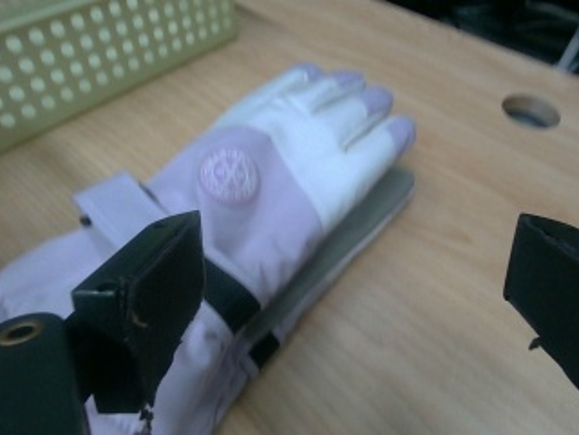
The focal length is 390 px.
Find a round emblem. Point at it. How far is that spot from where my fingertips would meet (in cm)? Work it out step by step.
Where the fingertips would meet: pixel (346, 247), depth ≈ 11.2 cm
Round emblem: pixel (227, 169), depth ≈ 18.6 cm
Forward = object depth − fingertip depth = 18.6 − 11.2 = 7.4 cm
Right of the fingertips ≈ -5.1 cm
Down from the fingertips ≈ -3.1 cm
Straight-line distance = √(forward² + right² + down²) = √(7.4² + (-5.1)² + (-3.1)²) = 9.5 cm
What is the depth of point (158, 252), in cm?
7.6
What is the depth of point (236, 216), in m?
0.179
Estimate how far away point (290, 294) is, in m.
0.202
